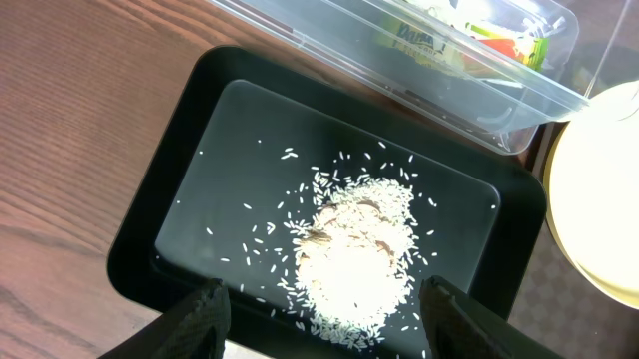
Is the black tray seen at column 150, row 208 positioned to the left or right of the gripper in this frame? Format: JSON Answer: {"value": "left"}
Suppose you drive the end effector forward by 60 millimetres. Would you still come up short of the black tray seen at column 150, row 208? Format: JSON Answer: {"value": true}
